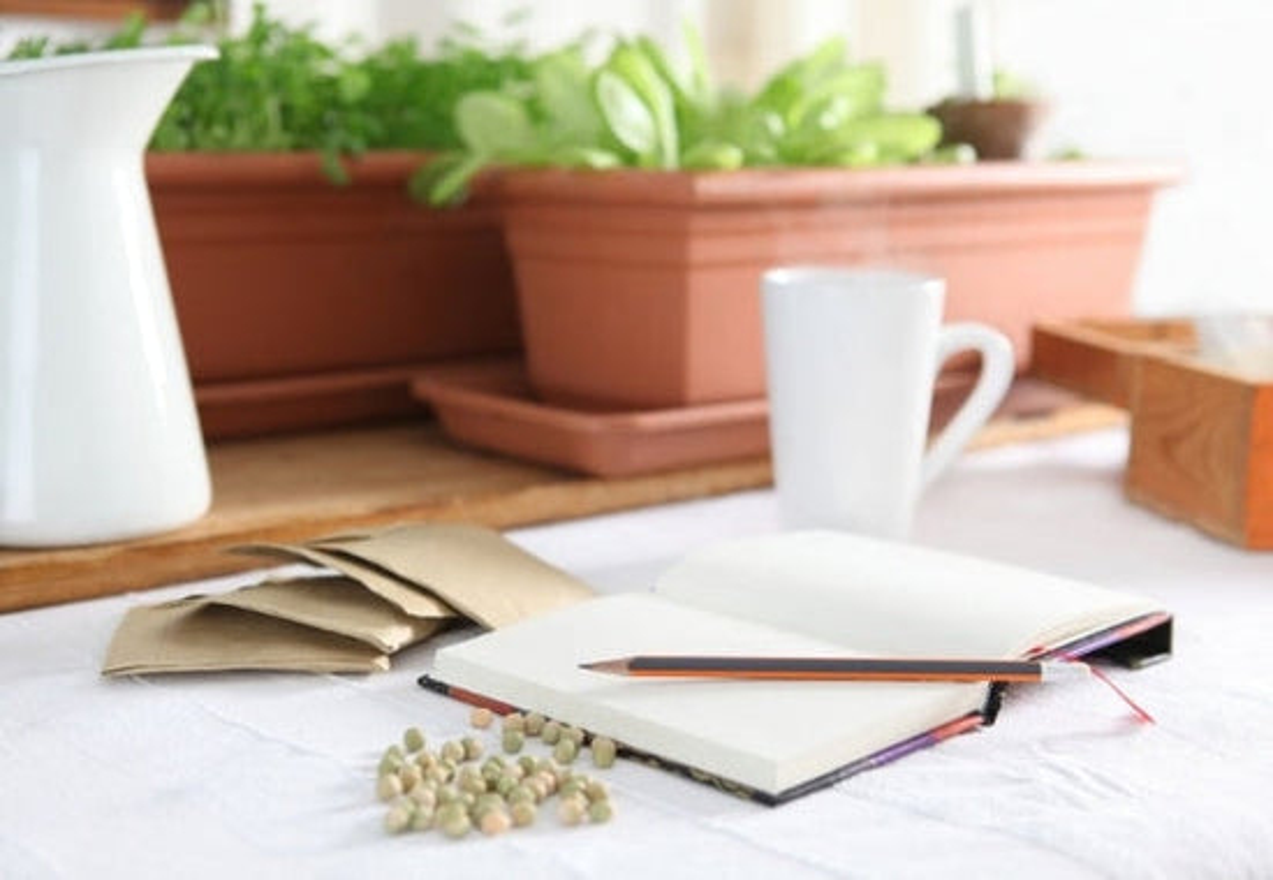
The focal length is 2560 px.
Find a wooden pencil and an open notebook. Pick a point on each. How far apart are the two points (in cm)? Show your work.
Wooden pencil: pixel (841, 670), depth ≈ 86.2 cm
Open notebook: pixel (797, 624), depth ≈ 93.6 cm
Difference in the image plane ≈ 1.4 cm
Depth difference = 93.6 - 86.2 = 7.4 cm
Total distance = sqrt(difference in the image plane^2 + depth difference^2) = sqrt(1.4^2 + 7.4^2) = 7.5 cm
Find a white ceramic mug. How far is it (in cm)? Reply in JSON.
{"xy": [866, 392], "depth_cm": 107.9}
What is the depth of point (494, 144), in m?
1.28
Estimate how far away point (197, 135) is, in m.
1.28
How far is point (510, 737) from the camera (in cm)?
85.3
